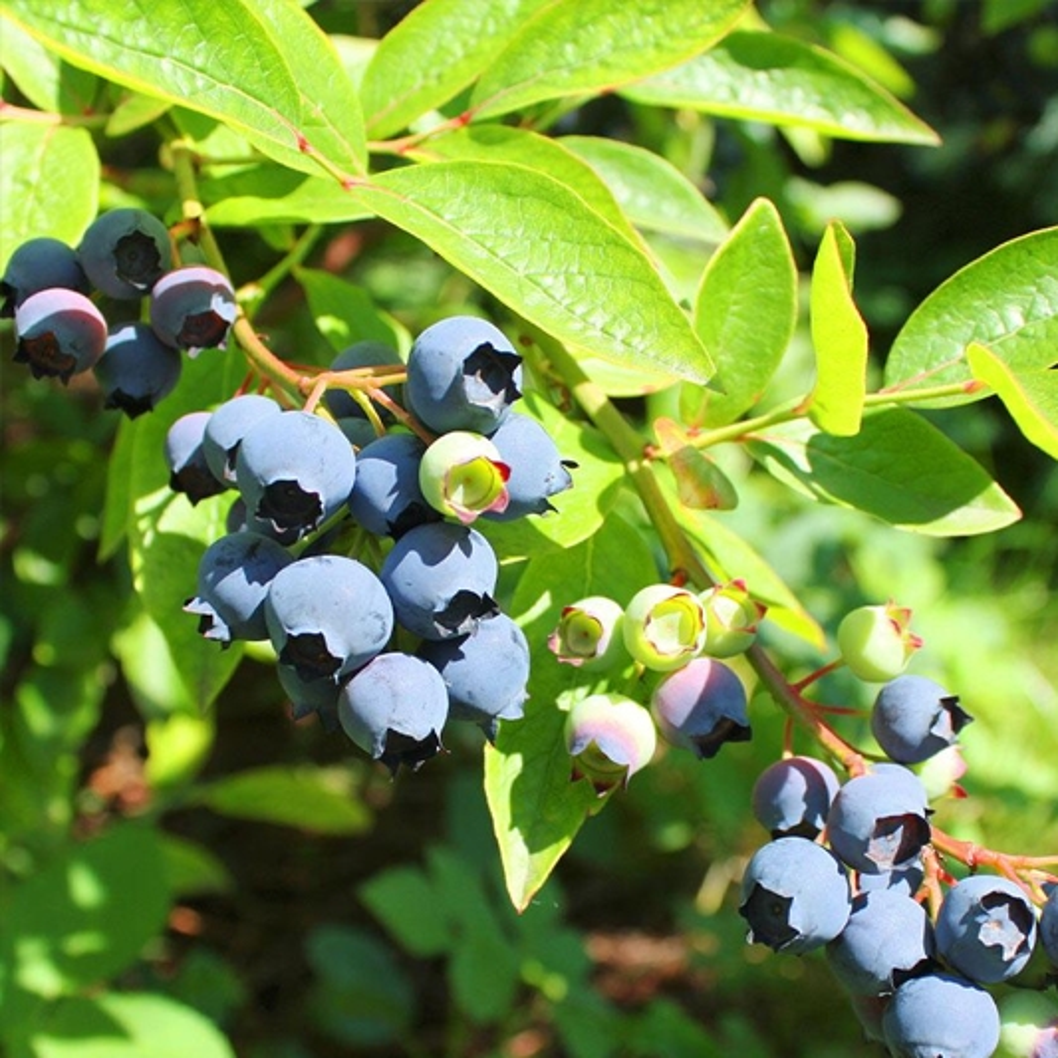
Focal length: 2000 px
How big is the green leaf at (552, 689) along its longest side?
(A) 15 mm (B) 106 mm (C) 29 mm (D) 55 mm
(D) 55 mm
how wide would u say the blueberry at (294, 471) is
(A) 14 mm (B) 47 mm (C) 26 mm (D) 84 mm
(A) 14 mm
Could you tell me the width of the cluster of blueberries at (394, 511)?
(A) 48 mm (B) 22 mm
(A) 48 mm
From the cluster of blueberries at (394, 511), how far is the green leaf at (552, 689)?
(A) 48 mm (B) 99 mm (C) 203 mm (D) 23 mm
(A) 48 mm
